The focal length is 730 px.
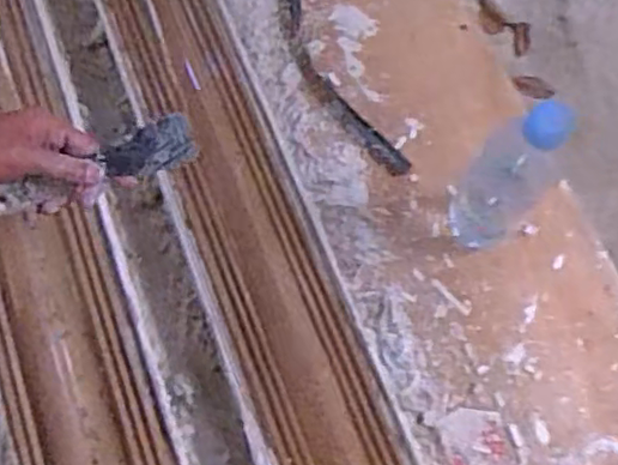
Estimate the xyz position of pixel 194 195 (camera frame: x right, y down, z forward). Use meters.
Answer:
(-0.113, -0.036, 0.717)

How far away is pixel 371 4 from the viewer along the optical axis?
0.853 meters

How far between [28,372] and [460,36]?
0.583 meters

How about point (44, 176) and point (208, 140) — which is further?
point (208, 140)

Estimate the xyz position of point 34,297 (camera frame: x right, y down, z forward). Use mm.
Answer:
(-259, 62, 684)

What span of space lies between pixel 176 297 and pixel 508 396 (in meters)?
0.334

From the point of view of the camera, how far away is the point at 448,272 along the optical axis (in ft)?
2.457

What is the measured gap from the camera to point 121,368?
65.8cm

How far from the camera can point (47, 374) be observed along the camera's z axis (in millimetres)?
665

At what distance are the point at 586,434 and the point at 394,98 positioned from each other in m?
0.389

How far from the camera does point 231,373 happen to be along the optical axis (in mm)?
681

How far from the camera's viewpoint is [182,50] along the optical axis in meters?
0.773

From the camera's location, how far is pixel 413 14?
0.849 meters

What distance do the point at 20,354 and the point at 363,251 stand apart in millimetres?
345

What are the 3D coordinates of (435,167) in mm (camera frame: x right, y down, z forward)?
(134, -69, 780)

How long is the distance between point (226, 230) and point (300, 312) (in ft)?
0.351

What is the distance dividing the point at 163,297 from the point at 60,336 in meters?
0.104

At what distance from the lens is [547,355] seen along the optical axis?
72.8 cm

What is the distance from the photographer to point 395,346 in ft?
2.366

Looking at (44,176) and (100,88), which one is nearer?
(44,176)

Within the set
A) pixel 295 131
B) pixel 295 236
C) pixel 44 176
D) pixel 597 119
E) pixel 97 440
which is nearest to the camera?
pixel 44 176

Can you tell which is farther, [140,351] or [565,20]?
[565,20]

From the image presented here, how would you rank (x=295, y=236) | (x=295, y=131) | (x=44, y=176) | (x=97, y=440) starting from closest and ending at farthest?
(x=44, y=176) < (x=97, y=440) < (x=295, y=236) < (x=295, y=131)
